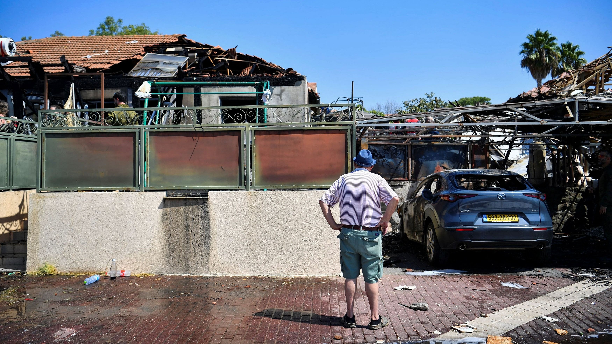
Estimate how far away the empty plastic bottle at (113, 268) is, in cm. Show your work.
Opposite edges: (113, 258), (112, 279)
Actual size ~ 32.8 cm
Size in the image = sqrt((113 - 112)**2 + (279 - 258)**2) = 21 px
Focal length ~ 430 px
Depth = focal length * actual size / size in the image = 430 * 32.8 / 21 = 671.6 cm
